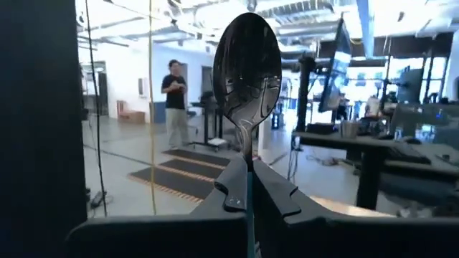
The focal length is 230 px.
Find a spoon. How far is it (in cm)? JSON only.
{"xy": [246, 79], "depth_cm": 10.5}
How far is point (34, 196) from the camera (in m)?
0.955
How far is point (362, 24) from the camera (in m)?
3.565
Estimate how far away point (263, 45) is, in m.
0.104
